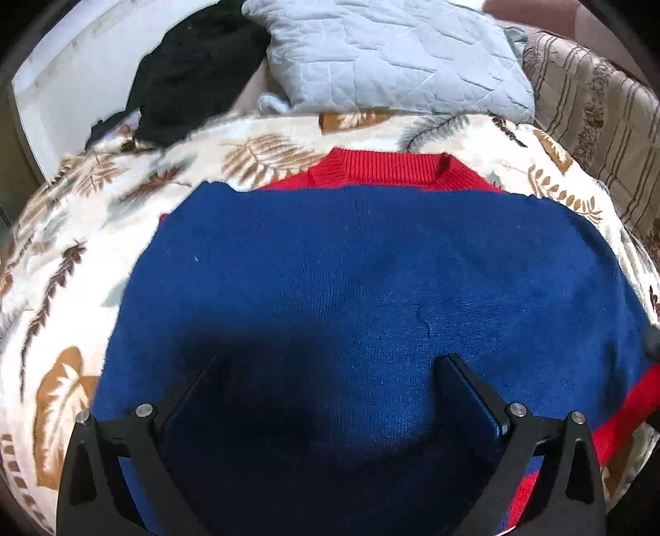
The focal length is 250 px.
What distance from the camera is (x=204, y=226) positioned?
15.9 centimetres

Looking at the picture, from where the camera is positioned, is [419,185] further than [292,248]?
Yes

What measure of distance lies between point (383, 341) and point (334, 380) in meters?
0.03

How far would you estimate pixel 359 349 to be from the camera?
10.6 centimetres

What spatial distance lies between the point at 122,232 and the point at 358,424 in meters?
0.28

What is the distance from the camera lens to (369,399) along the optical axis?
0.09 metres

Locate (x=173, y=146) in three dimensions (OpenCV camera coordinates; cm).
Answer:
(-26.8, -23.6, 32.9)

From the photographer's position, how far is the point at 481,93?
0.30m

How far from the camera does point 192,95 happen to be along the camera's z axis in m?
0.33

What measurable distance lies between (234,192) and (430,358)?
7.18 inches

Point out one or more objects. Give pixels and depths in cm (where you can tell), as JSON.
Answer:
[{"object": "striped patterned cushion", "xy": [598, 107]}, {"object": "black garment", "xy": [190, 74]}, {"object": "pale blue quilted pillow", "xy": [392, 58]}, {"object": "red collar", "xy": [384, 169], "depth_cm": 21.5}, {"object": "leaf-print blanket", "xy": [62, 264]}]

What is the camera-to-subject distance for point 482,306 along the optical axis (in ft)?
0.37

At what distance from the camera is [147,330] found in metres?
0.11

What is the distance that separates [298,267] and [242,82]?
481 mm

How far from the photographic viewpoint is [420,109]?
1.061 feet

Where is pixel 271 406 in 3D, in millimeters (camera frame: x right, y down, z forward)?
(-24, 51, 94)

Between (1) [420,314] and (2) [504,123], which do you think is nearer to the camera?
(1) [420,314]

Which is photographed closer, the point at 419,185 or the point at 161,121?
the point at 419,185
